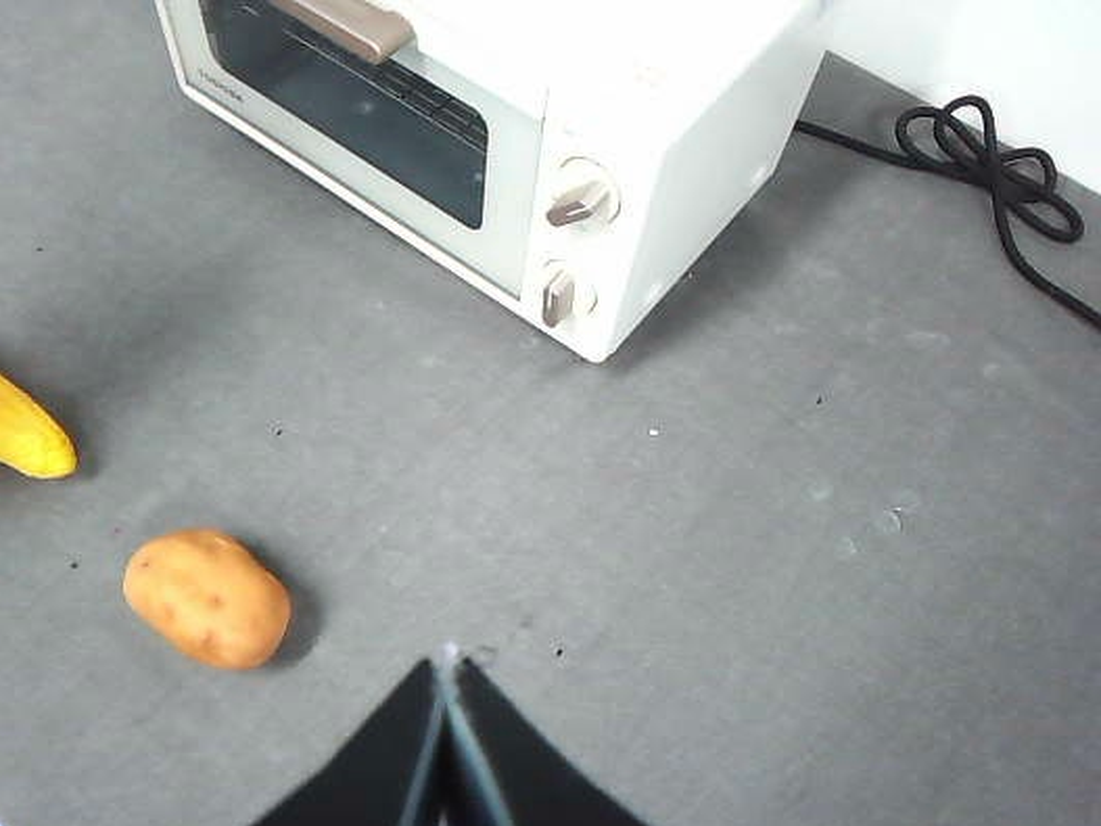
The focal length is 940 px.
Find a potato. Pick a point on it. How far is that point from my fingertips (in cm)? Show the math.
Where the fingertips would meet: at (448, 680), depth ~ 13.4 cm
Potato: at (197, 586), depth ~ 48.0 cm
Ahead = object depth - fingertip depth = 48.0 - 13.4 = 34.6 cm
Right of the fingertips ~ -12.8 cm
Down from the fingertips ~ 1.9 cm
Total distance = sqrt(ahead**2 + right**2 + down**2) = sqrt(34.6**2 + (-12.8)**2 + 1.9**2) = 36.9 cm
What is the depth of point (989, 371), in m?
0.616
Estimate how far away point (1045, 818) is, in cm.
49.3
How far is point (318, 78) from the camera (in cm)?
56.0
